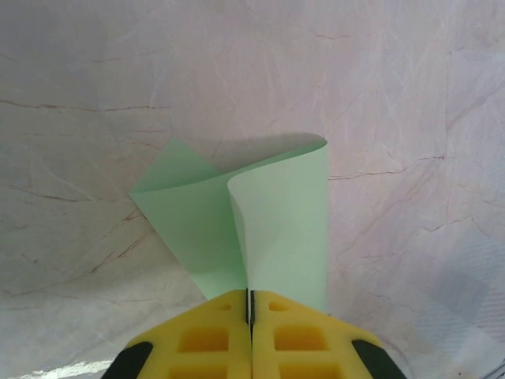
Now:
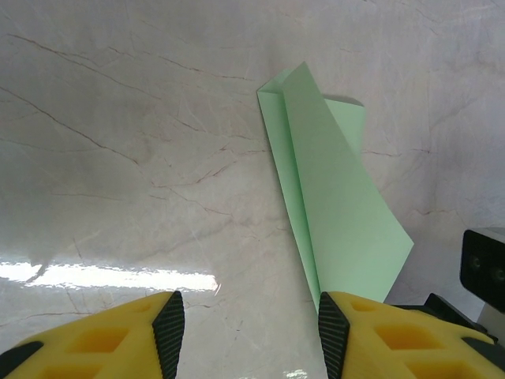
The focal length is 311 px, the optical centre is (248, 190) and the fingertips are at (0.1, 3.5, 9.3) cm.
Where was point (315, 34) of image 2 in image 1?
[273, 16]
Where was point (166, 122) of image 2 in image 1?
[10, 200]
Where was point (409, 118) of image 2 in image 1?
[419, 119]
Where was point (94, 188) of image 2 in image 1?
out of view
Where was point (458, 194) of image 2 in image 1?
[476, 198]
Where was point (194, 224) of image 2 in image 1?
[99, 324]
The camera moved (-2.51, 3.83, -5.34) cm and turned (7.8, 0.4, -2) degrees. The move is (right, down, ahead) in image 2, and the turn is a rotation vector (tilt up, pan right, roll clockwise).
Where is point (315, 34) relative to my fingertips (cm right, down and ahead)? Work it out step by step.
Same point in image 1: (273, 16)
Lens distortion: small
Without the rotation = (273, 16) rotated by (-7.8, -0.4, 2) degrees = (274, 69)
Parallax in x = 274 - 315 = -41 px
Pixels from centre = 274 - 248 = 26 px
Depth = (focal length × move right - pixels from centre × move ahead) / parallax = (311 × (-2.51) - 26 × (-5.34)) / (-41) = (-780.61 - (-138.84)) / (-41) = -641.77 / (-41) = 15.7 cm
Right of the camera = (x - centre x) × depth / focal length = (315 - 248) × 15.7 / 311 = 3.4 cm
Down from the camera = (y - centre y) × depth / focal length = (34 - 190) × 15.7 / 311 = -7.9 cm
From the fingertips = (right, down, depth) - fingertips = (3.4, -7.9, 15.7) - (0.1, 3.5, 9.3) = (3.3, -11.4, 6.4) cm
Would closing now pinch that exact spot? no
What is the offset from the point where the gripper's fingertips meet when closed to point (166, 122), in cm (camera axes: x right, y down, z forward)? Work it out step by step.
Same point in image 1: (10, 200)
Lens distortion: small
Without the rotation = (10, 200) rotated by (-7.8, -0.4, 2) degrees = (3, 234)
Parallax in x = 3 - 166 = -163 px
Pixels from centre = 3 - 248 = -245 px
Depth = (focal length × move right - pixels from centre × move ahead) / parallax = (311 × (-2.51) - (-245) × (-5.34)) / (-163) = (-780.61 - 1308.3) / (-163) = -2088.91 / (-163) = 12.8 cm
Right of the camera = (x - centre x) × depth / focal length = (166 - 248) × 12.8 / 311 = -3.4 cm
Down from the camera = (y - centre y) × depth / focal length = (122 - 190) × 12.8 / 311 = -2.8 cm
From the fingertips = (right, down, depth) - fingertips = (-3.4, -2.8, 12.8) - (0.1, 3.5, 9.3) = (-3.5, -6.3, 3.5) cm
Would closing now pinch that exact spot? no
